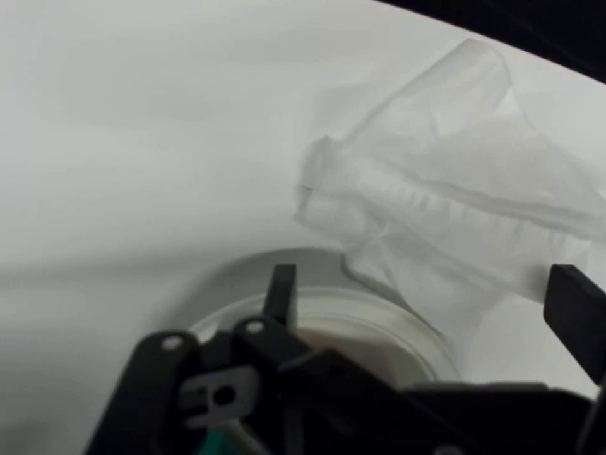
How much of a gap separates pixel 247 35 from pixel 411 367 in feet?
0.510

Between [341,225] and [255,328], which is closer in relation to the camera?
[255,328]

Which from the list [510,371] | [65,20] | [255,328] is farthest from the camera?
[510,371]

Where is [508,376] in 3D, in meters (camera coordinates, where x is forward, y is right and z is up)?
(0.227, 0.104, -0.075)

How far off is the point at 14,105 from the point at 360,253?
0.473ft

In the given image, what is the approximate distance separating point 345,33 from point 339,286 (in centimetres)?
10.4

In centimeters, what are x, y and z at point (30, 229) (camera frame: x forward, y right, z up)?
(18.9, -10.6, -0.1)

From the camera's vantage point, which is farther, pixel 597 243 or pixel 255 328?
pixel 597 243

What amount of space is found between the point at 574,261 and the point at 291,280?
0.141 m

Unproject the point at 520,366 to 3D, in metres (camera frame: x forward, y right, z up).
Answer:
(0.226, 0.110, -0.070)

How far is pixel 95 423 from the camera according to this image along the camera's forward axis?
0.695 ft

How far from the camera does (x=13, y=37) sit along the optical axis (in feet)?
0.559

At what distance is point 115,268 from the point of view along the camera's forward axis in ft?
0.642

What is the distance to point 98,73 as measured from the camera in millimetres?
176

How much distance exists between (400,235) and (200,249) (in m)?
0.086

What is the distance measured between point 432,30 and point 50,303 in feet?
0.619

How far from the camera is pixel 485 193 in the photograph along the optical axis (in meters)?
0.196

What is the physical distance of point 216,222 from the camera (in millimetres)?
194

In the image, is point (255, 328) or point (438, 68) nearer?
point (255, 328)

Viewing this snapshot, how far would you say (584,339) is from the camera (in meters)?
0.132

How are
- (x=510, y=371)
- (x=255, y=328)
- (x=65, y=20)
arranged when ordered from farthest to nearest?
(x=510, y=371) → (x=65, y=20) → (x=255, y=328)

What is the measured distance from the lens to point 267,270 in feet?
0.663

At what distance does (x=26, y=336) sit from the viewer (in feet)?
0.653
